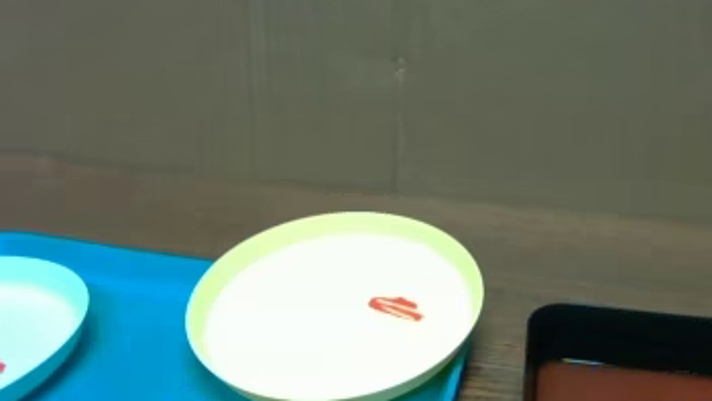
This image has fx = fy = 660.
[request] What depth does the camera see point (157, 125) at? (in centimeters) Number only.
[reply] 71.7
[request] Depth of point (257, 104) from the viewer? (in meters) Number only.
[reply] 0.671
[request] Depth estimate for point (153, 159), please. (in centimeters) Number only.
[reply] 73.4
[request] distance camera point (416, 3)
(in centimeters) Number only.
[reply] 58.4
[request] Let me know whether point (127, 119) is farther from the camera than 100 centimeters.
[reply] nope
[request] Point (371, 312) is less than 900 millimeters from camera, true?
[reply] yep
